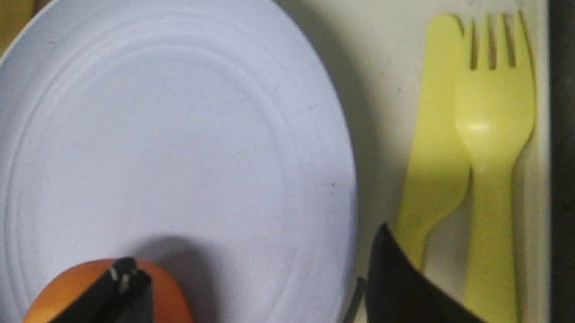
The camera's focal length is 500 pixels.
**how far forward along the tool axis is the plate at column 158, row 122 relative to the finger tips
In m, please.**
Roughly 0.136 meters

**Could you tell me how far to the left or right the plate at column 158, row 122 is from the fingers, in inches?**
Left 1.8 inches

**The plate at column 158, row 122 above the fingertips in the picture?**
Yes

